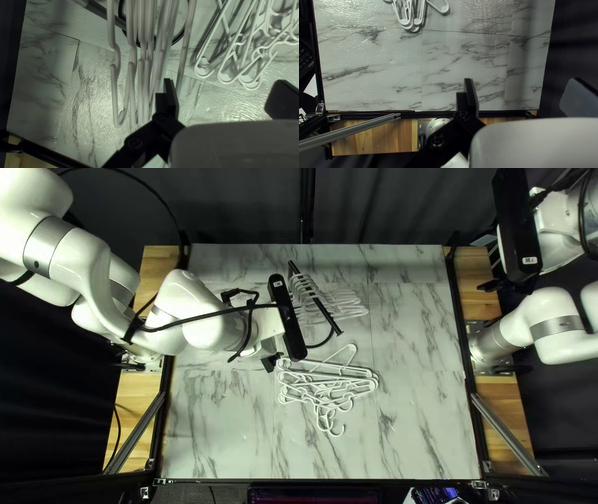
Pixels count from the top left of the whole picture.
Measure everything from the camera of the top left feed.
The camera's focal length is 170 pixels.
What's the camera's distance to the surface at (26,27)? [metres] Maybe 0.424 m.
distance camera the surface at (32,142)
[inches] Maybe 18.7 in.
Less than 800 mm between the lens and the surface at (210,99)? Yep
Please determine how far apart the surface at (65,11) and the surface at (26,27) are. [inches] roughly 4.4 in
